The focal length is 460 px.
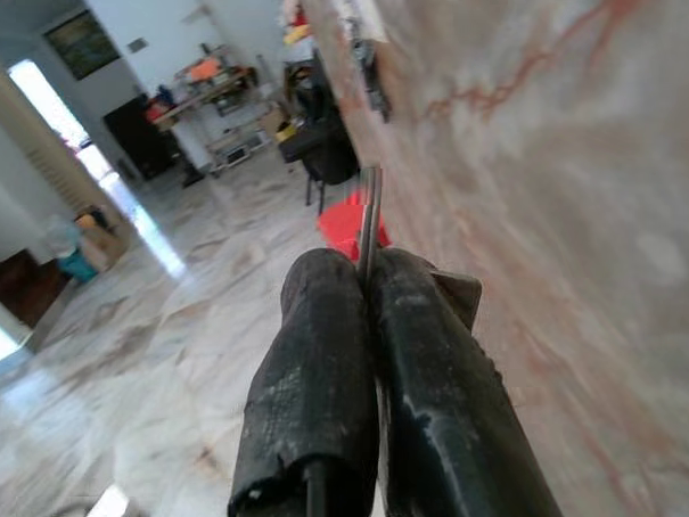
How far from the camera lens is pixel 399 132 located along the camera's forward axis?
0.393m

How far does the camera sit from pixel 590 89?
15.9 centimetres

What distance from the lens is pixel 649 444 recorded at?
236 millimetres

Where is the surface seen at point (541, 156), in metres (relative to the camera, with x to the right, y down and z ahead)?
(0.090, -0.047, 0.206)

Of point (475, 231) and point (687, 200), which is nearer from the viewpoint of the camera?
point (687, 200)

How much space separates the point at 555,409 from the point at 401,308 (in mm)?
329

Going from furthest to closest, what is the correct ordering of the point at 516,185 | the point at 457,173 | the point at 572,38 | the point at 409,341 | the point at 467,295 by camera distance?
the point at 457,173 → the point at 516,185 → the point at 572,38 → the point at 467,295 → the point at 409,341

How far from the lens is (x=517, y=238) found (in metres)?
0.269

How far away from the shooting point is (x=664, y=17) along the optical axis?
12.2 cm

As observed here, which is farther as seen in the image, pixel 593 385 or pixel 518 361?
pixel 518 361

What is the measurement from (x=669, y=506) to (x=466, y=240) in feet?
0.660

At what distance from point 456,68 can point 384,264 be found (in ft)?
0.634

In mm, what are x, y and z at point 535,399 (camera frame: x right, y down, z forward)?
(159, 117, 379)

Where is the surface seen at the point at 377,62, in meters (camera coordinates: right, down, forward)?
(0.026, -0.156, 0.358)

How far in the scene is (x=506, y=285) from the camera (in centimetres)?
31.9

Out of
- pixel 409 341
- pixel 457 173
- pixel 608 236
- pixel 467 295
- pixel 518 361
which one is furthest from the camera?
pixel 518 361

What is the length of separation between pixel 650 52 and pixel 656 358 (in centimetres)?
13.1

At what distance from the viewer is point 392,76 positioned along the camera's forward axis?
0.339m

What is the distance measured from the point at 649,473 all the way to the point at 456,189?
0.204 metres

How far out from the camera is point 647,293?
0.596ft

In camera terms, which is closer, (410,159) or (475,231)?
(475,231)

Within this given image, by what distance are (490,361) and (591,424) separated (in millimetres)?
279

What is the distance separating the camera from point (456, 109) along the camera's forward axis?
265 millimetres
